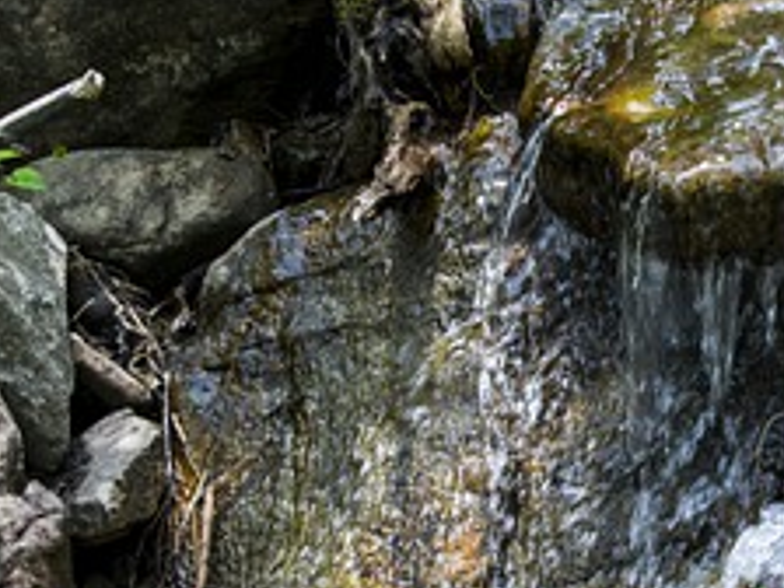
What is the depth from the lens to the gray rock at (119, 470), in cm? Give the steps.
Edges: (113, 412), (113, 542)
Actual size across the view ≈ 30.4 cm
Size in pixels = 542 − 412 = 130 px
Focal length ≈ 2170 px
Depth = focal length × actual size / size in pixels = 2170 × 30.4 / 130 = 507.4 cm
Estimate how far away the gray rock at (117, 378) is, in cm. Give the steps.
Edges: (71, 347), (156, 407)
Actual size across the view ≈ 25.6 cm
Size in pixels = √((156 − 71)² + (407 − 347)²) = 104 px
Depth = focal length × actual size / size in pixels = 2170 × 25.6 / 104 = 534.2 cm
